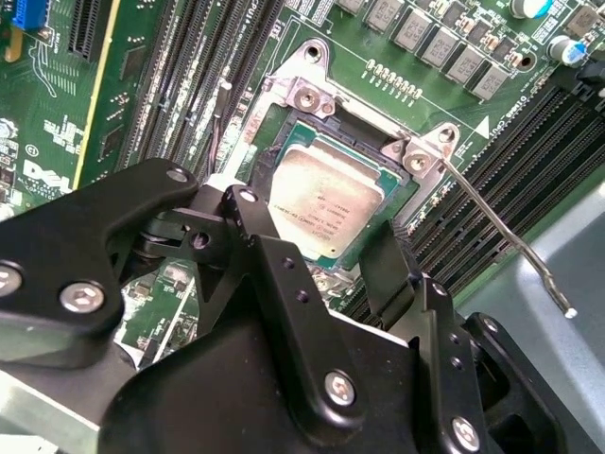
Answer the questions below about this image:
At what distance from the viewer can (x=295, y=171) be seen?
141 millimetres

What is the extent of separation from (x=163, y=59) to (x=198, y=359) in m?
0.104

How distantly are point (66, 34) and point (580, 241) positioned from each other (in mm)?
204

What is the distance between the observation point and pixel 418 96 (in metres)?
0.129

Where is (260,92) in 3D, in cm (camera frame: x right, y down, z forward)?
(-1.4, -4.6, 13.2)

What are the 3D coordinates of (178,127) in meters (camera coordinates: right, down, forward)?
(-0.046, -0.036, 0.139)

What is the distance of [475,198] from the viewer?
0.113 m

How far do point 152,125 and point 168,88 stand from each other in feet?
0.051

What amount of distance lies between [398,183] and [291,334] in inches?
3.59

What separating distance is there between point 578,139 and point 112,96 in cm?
15.7

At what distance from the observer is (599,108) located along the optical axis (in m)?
0.115

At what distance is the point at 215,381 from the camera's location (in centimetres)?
6.3

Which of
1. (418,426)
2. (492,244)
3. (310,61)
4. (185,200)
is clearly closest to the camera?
(418,426)

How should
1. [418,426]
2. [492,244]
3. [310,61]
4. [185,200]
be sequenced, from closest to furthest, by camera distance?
1. [418,426]
2. [185,200]
3. [310,61]
4. [492,244]

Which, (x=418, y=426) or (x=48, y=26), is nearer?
(x=418, y=426)

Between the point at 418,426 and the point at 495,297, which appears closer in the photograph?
the point at 418,426

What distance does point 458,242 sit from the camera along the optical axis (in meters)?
0.160

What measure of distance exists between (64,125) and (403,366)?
148 mm

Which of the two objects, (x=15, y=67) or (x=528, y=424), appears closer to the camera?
(x=528, y=424)

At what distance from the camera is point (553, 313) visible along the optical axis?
141 millimetres

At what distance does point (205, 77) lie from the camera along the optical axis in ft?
0.424

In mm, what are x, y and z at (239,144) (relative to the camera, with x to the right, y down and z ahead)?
(-23, -30, 142)

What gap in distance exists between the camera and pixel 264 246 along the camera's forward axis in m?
0.090
